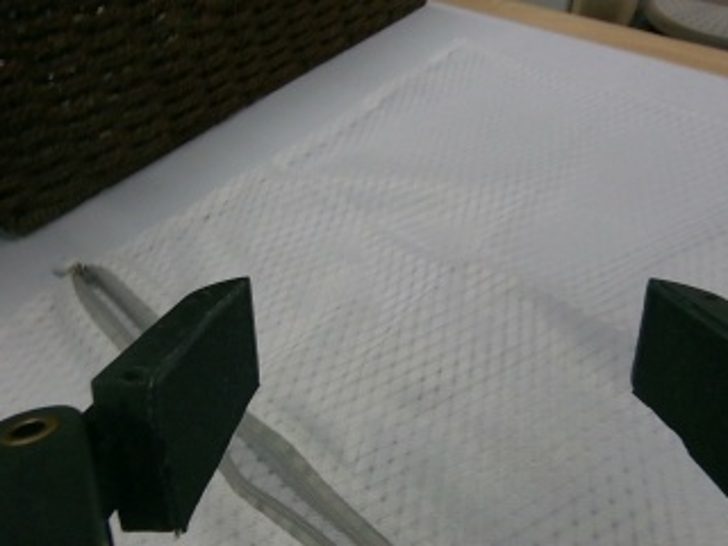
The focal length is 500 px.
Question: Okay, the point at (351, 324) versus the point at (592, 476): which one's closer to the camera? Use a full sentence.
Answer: In this photo, of the point at (351, 324) and the point at (592, 476), the one closer to the camera is the point at (592, 476).

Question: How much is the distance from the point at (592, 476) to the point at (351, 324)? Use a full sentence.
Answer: From the point at (592, 476) to the point at (351, 324) it is 10.7 cm.

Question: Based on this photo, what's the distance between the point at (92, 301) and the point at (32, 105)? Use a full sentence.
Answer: The segment joining the point at (92, 301) and the point at (32, 105) has a length of 9.9 cm.

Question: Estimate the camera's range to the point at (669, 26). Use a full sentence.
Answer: The estimated depth of the point at (669, 26) from the camera is 146.0 cm.

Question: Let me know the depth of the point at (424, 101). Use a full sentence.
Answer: Looking through the camera, the point at (424, 101) is about 32.8 cm away.

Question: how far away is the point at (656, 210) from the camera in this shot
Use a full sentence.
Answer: Along the camera's viewing axis, the point at (656, 210) is 23.9 cm out.

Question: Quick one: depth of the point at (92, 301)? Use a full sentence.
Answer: Looking through the camera, the point at (92, 301) is about 23.5 cm away.

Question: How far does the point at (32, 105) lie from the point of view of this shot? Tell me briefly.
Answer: The point at (32, 105) is at a depth of 24.6 cm.

